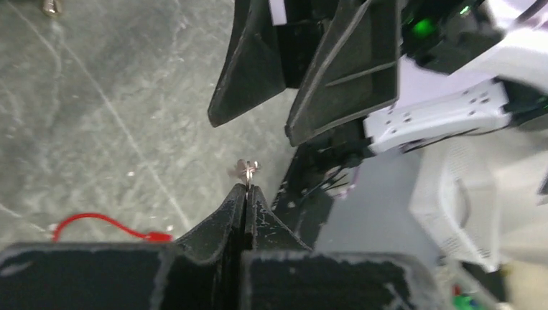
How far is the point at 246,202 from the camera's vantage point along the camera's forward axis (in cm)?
11.6

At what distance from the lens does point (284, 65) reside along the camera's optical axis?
23.9cm

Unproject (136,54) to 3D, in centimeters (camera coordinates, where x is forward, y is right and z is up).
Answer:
(49.2, -22.4, 16.4)

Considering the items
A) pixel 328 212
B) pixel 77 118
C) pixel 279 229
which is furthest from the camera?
pixel 328 212

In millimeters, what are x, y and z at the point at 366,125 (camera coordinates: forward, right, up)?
(535, 158, 51)

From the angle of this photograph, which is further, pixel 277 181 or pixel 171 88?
pixel 277 181

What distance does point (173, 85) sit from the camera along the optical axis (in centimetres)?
51.6

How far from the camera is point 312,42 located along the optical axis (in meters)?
0.216

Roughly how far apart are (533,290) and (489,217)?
2.605 ft

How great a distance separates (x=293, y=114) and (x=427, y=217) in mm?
754

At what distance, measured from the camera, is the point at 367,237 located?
2.252ft

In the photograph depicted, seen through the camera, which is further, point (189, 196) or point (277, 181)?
point (277, 181)

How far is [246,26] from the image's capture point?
0.675 ft

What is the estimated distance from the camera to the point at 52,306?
2.9 centimetres

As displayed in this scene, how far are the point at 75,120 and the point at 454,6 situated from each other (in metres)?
0.448

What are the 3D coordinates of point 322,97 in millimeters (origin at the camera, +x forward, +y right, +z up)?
(160, 25, 29)

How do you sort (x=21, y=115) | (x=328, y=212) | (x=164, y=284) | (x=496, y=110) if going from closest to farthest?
(x=164, y=284), (x=21, y=115), (x=496, y=110), (x=328, y=212)

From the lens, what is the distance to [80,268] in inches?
1.24

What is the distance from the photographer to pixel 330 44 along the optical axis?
0.518 feet

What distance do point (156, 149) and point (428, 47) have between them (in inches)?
14.81

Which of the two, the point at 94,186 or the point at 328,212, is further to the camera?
the point at 328,212

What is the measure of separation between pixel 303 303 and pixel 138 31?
1.879 ft

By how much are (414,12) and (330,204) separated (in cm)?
44.1
